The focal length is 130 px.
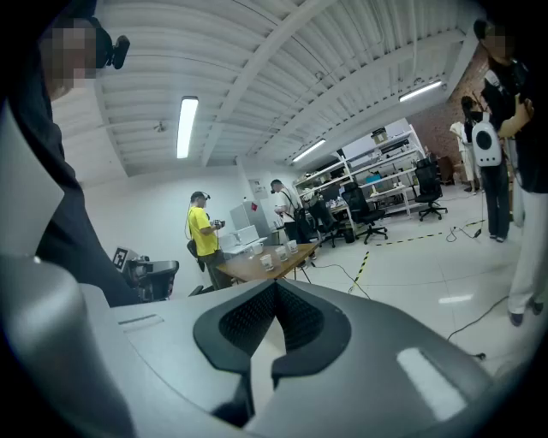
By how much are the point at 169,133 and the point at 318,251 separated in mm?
3562

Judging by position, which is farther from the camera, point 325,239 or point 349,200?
point 325,239

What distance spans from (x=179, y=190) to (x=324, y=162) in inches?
203.66

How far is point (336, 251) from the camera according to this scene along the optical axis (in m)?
2.232

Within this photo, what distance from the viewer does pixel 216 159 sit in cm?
297.9

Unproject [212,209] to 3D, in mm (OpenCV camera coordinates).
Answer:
(-1358, -99, 2637)

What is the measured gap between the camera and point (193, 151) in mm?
2332

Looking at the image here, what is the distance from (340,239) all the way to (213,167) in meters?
3.449

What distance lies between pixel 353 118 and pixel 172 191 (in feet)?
15.437

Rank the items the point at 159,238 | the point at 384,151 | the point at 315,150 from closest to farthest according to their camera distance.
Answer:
1. the point at 159,238
2. the point at 384,151
3. the point at 315,150

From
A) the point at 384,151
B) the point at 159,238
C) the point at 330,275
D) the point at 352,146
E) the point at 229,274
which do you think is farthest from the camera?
the point at 352,146

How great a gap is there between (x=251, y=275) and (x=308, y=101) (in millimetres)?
2906

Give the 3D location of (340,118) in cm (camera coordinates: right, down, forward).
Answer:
(169.1, -249.0, 271.5)

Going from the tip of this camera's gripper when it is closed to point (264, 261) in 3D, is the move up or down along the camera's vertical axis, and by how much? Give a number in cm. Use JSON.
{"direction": "down", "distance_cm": 25.5}

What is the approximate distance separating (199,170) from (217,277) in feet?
7.757

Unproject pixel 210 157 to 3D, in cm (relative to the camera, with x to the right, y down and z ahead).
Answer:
(-161.9, -138.9, 286.5)

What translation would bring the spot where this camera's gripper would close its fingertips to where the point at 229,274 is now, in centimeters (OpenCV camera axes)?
(-36.7, 44.4, 86.5)

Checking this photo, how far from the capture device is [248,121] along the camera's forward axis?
7.009 feet

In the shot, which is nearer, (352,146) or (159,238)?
(159,238)

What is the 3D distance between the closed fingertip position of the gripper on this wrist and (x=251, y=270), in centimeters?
88.1

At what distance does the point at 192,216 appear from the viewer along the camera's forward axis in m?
1.389

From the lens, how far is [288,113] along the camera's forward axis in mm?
2200

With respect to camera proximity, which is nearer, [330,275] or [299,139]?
[330,275]

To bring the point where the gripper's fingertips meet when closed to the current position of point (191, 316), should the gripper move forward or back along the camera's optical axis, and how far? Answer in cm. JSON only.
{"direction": "back", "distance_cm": 5.0}

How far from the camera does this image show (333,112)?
7.960 feet

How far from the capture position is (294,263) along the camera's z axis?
78.2 centimetres

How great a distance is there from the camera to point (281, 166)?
4.246 metres
